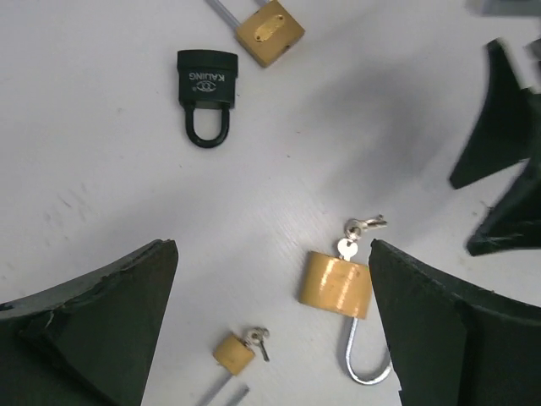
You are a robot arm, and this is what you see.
checking depth order, the surface at (50, 277) or the surface at (345, 88) nearer the camera? Format: JSON
Answer: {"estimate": "surface at (50, 277)"}
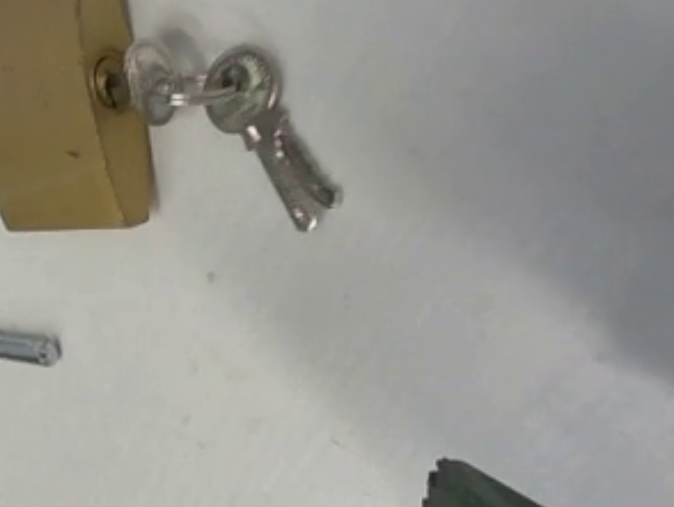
checking depth order, the surface at (365, 264) or the surface at (546, 86) nearer the camera? Format: JSON
Answer: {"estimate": "surface at (546, 86)"}
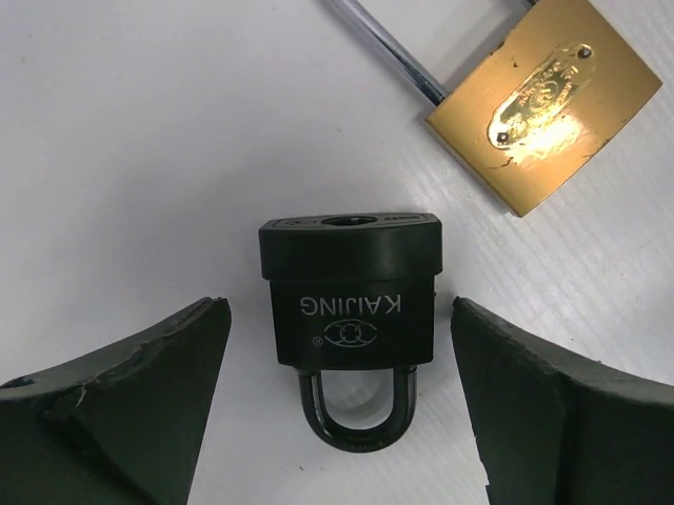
checking depth order, the surface at (285, 325) or the surface at (458, 411) nearer the camera? Format: JSON
Answer: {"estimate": "surface at (285, 325)"}
